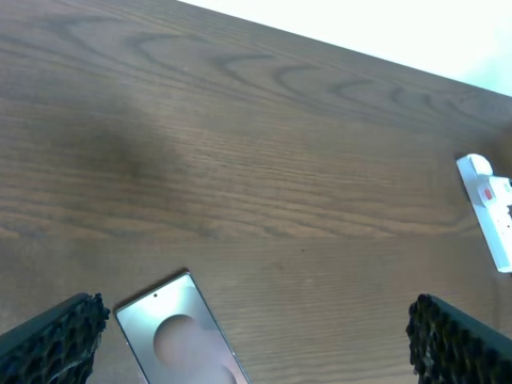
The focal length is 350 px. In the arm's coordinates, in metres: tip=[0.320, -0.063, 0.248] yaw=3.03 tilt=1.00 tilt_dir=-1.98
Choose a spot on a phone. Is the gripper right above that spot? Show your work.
Phone: pixel (182, 351)
Going straight down, the gripper lands at: (134, 352)
Error right in the image ~ 0.041 m
Error up in the image ~ 0.003 m
Image right, in the arm's axes = (cos(yaw), sin(yaw)) = (cos(3.03), sin(3.03)) = (-0.994, 0.111)
Image up, in the arm's axes = (-sin(yaw), cos(yaw)) = (-0.111, -0.994)
Move = error right * image right + error up * image up = 0.041 * (-0.994, 0.111) + 0.003 * (-0.111, -0.994) = (-0.041, 0.002) m
New position = tip + move = (0.320, -0.063) + (-0.041, 0.002) = (0.279, -0.061) m
Distance to move = sqrt((-0.041)**2 + 0.002**2) = 0.041 m
Lined up (within 0.02 m)? 0.041 >= 0.02, so no
